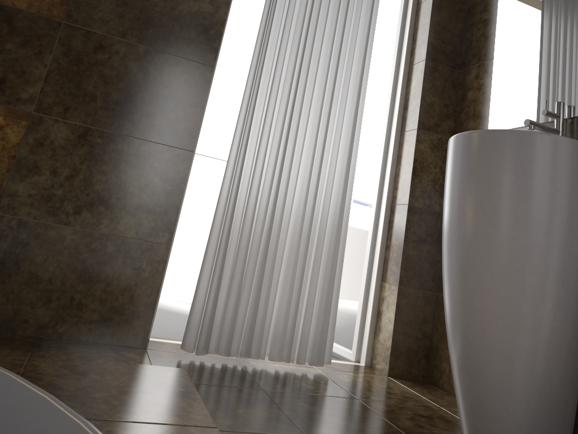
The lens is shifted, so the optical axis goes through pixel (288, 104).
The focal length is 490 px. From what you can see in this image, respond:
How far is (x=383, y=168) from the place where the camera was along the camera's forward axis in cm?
243

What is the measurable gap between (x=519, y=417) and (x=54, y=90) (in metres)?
1.79

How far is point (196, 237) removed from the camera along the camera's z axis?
167 inches

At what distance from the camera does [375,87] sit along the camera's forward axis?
269cm

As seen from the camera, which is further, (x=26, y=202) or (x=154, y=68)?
(x=154, y=68)

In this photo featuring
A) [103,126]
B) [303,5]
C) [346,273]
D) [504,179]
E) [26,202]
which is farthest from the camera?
[346,273]

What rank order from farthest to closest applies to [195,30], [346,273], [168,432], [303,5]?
1. [346,273]
2. [303,5]
3. [195,30]
4. [168,432]

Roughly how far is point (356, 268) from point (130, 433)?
1.76 metres

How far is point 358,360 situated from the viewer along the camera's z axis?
220 cm

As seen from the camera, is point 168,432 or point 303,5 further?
point 303,5

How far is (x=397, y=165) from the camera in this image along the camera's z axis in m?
2.38

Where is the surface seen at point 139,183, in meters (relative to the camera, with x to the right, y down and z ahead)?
(-0.56, 0.29, 1.81)

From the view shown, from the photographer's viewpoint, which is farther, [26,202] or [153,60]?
[153,60]

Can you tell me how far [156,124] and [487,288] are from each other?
4.15ft

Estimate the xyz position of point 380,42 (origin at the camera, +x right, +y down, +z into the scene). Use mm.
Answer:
(520, -353, 2782)

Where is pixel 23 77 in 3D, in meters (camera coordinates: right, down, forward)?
(-0.95, -0.10, 1.74)

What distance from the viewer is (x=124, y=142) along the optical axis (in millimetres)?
1822

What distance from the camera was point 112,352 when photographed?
1590 millimetres

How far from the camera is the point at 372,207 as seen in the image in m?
2.39

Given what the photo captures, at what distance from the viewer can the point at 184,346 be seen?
1.70m

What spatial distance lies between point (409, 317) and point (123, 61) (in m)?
1.60

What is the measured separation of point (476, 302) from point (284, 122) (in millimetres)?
960

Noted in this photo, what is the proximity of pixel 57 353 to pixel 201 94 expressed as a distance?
3.26 ft
